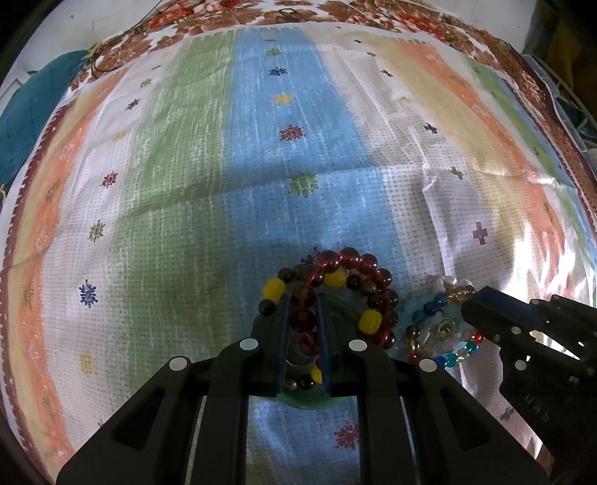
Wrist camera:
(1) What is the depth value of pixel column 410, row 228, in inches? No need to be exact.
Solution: Its depth is about 6 in.
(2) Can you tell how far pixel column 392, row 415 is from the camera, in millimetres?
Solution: Estimated at 45 mm.
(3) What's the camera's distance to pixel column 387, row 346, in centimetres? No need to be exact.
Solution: The camera is 12 cm from pixel column 387, row 346.
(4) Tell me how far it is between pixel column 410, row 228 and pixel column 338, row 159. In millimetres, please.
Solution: Roughly 74 mm in a straight line.
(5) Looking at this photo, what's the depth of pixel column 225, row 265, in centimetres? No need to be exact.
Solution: I'd estimate 14 cm.
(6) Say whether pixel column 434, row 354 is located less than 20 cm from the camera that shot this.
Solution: Yes
